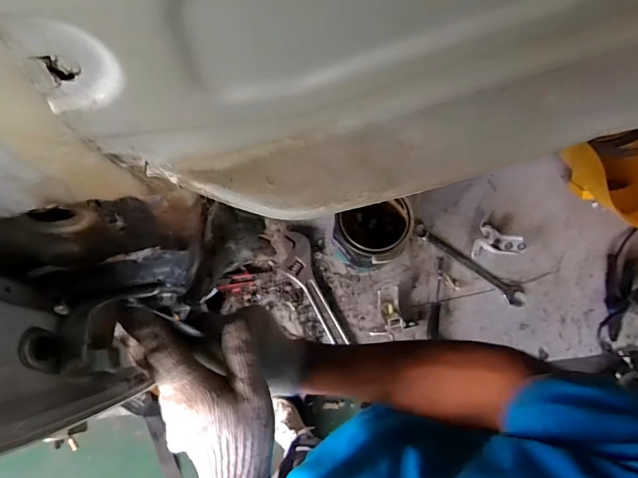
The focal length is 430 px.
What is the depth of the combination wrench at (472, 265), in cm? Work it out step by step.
Edge pixels: (416, 224), (524, 303)
Actual span parallel to the image plane ≈ 29.6 cm
Span in pixels = √((524 - 416)² + (303 - 224)²) = 134 px
Distance = focal length · actual span / span in pixels = 430 · 29.6 / 134 = 95.0 cm
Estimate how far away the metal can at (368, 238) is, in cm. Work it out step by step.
Edge pixels: (332, 232), (412, 232)
Actual span parallel to the image plane ≈ 17.0 cm
Span in pixels = 412 - 332 = 80 px
Distance = focal length · actual span / span in pixels = 430 · 17.0 / 80 = 91.4 cm
